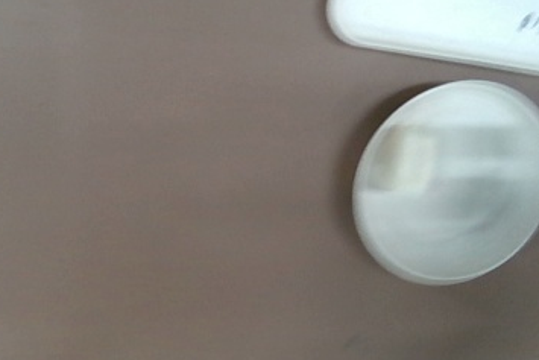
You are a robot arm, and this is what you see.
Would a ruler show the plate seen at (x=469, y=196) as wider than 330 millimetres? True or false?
false
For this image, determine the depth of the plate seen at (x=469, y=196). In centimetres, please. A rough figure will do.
Roughly 59 centimetres from the viewpoint.
